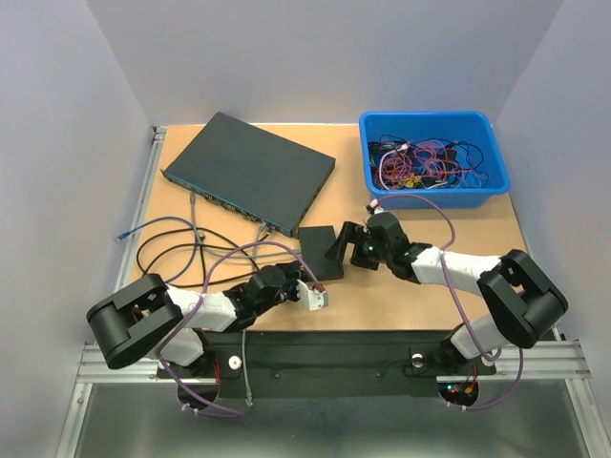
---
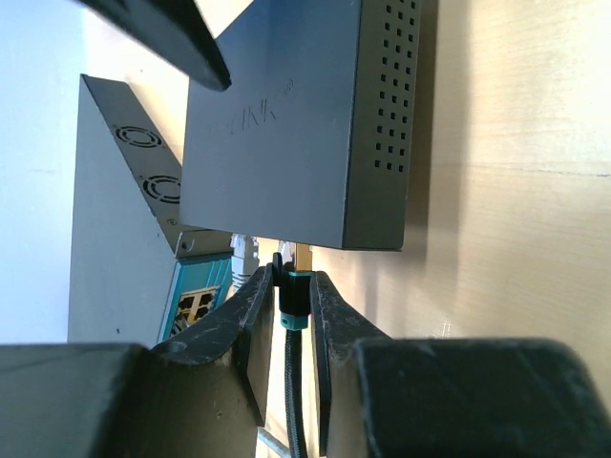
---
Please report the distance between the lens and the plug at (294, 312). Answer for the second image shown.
About 12.7 centimeters.
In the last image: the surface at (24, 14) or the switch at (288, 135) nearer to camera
Pretty sure it's the switch at (288, 135).
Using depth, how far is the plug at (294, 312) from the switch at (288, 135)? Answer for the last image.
It's about 6.1 centimeters.
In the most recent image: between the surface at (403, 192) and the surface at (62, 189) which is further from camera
The surface at (62, 189) lies farther out.
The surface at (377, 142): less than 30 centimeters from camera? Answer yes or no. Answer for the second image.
Yes
